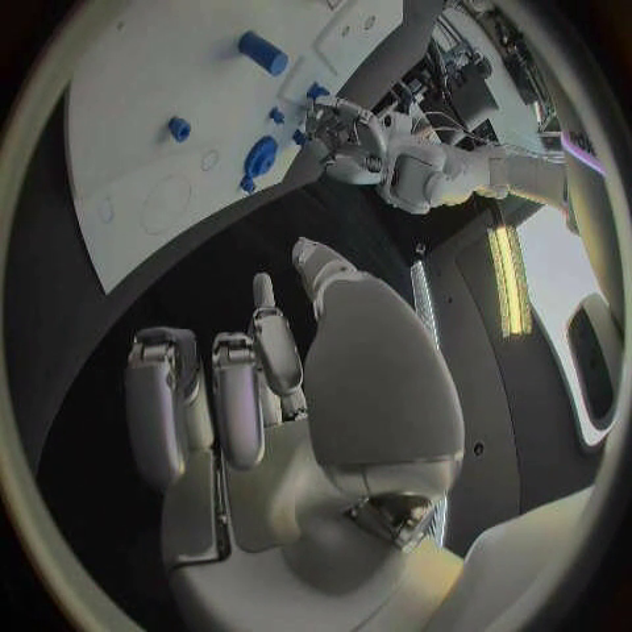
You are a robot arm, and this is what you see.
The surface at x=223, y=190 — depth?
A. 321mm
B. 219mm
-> B.
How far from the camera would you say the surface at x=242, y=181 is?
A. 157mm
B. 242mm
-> B.
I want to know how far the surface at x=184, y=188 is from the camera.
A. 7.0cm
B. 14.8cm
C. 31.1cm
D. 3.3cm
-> B.
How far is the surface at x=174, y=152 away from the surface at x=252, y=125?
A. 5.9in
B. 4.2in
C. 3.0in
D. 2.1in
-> B.
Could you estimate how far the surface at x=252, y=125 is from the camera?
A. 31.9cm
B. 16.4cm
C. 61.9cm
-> B.
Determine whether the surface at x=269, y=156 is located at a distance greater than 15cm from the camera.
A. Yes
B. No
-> A.
